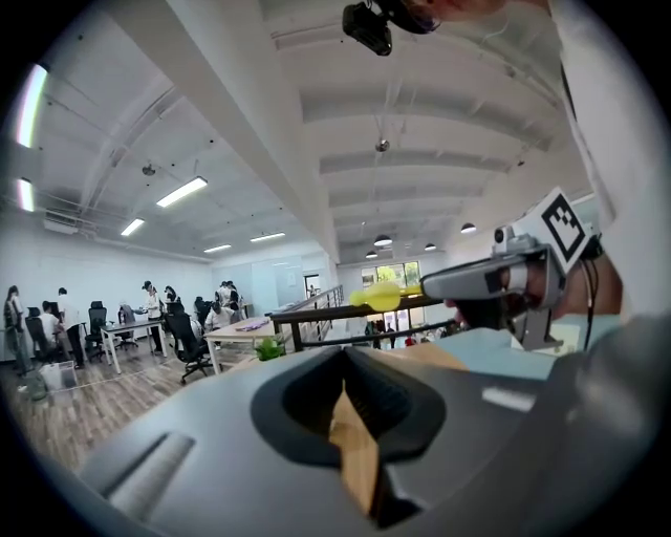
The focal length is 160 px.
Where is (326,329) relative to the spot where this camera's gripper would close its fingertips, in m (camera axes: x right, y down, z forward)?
(-0.276, 1.176, 2.909)

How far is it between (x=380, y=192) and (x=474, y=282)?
4945 mm

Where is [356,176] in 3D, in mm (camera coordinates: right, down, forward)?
(420, -2277, 3600)

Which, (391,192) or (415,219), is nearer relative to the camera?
(391,192)

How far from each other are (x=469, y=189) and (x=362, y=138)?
4231mm

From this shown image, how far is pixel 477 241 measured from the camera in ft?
14.997

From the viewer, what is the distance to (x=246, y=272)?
18.621 feet

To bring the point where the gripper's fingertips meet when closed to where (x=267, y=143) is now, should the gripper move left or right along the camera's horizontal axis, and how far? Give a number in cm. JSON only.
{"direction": "left", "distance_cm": 56.5}

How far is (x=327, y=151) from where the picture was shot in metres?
2.833

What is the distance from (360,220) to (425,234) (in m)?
3.148

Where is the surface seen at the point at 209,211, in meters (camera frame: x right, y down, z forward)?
(-3.808, -1.659, 3.687)

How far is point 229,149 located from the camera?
2094 millimetres

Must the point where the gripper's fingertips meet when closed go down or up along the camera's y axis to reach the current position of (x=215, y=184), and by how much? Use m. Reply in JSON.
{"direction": "up", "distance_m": 1.966}

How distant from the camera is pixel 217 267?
18.456 feet

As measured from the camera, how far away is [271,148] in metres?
1.023

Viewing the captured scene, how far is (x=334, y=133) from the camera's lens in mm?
2378

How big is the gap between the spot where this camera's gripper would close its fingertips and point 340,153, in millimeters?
3779

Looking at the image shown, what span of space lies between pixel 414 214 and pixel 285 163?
17.161 ft

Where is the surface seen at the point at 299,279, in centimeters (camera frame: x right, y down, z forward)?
(-149.8, 41.8, 570.3)

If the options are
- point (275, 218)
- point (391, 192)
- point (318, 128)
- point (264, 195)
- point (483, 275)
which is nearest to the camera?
point (483, 275)

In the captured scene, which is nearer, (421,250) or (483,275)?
(483,275)

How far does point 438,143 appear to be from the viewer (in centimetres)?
254.9

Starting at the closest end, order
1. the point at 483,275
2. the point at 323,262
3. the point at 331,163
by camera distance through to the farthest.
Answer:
the point at 483,275, the point at 331,163, the point at 323,262

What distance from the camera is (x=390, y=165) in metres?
3.114

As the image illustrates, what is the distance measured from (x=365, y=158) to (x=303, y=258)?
399.3 centimetres

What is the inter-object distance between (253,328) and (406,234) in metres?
6.474

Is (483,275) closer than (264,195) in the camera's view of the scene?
Yes
